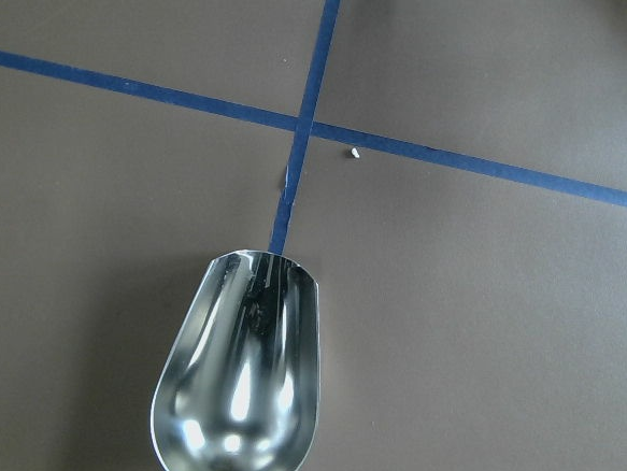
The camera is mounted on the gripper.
(1) What's the camera depth reading for the point at (620, 130) in mm?
Solution: 346 mm
(2) Compute the depth of the point at (209, 242) in camera coordinates. Use mm.
Solution: 331 mm
(3) how far away is the point at (137, 293) from the point at (128, 314)
Use mm.
Solution: 15 mm
(4) What's the depth of the point at (339, 147) in this frame in mm?
Solution: 337 mm
